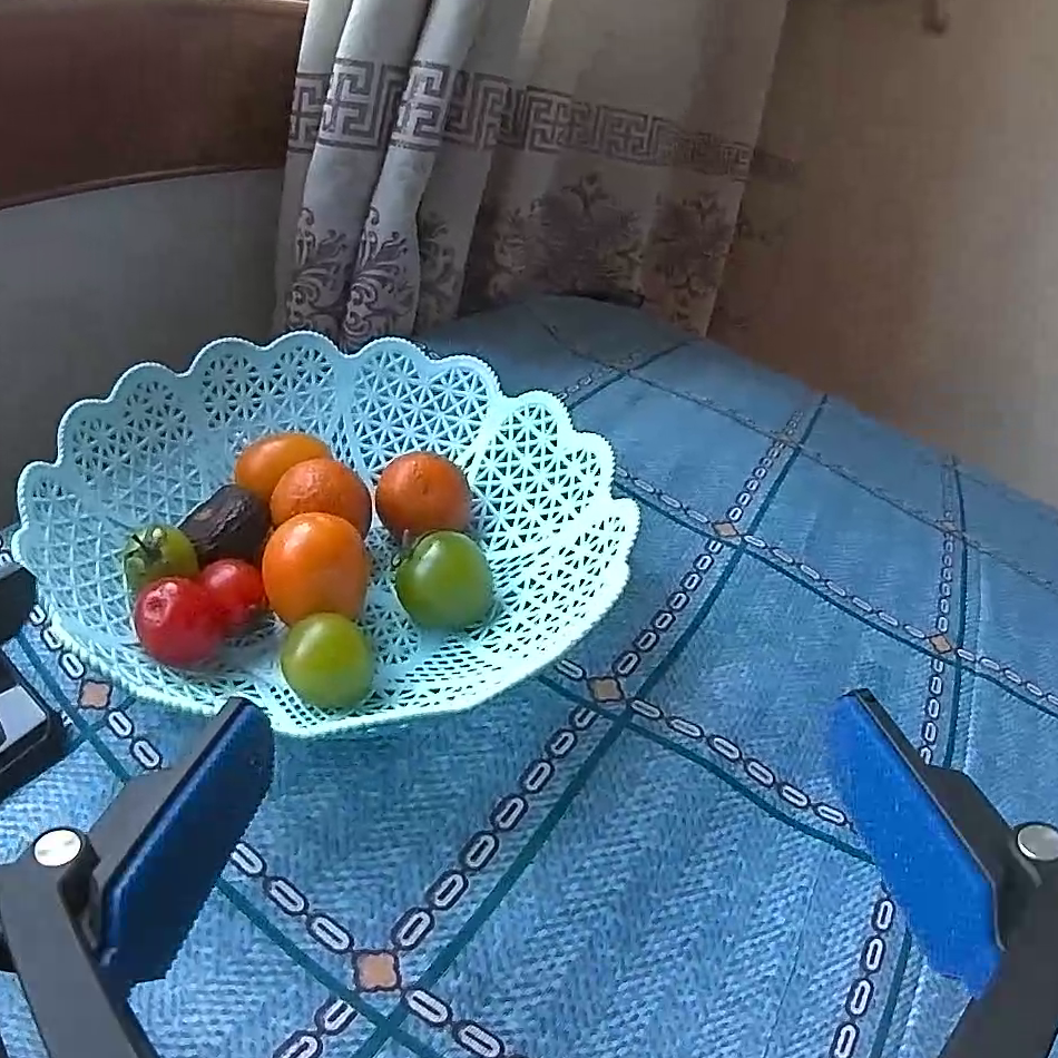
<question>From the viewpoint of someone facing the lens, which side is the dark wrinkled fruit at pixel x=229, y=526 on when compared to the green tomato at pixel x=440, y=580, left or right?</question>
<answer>right</answer>
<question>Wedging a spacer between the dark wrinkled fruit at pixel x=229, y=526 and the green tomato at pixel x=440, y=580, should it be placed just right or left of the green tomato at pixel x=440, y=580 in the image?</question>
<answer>left</answer>
